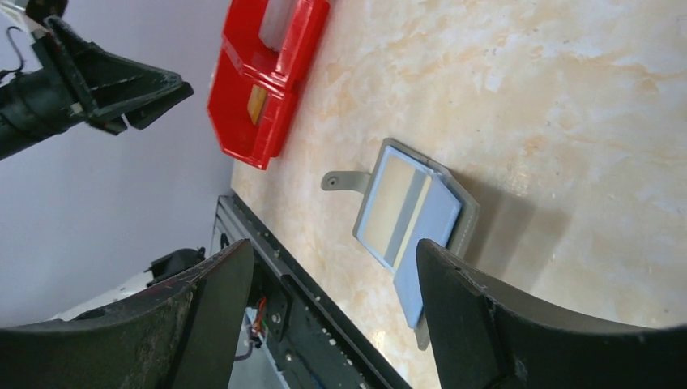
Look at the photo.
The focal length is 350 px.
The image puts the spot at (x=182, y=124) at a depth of 27.6 in.
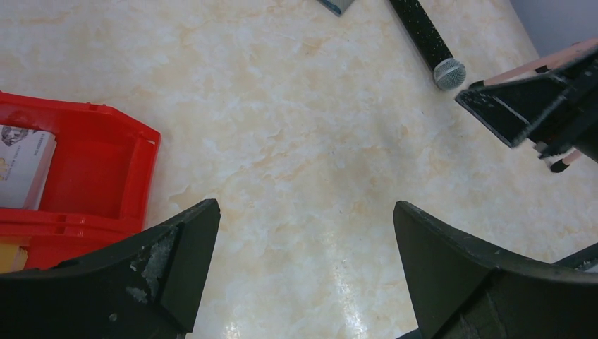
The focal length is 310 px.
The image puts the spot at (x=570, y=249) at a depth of 20.7 in.
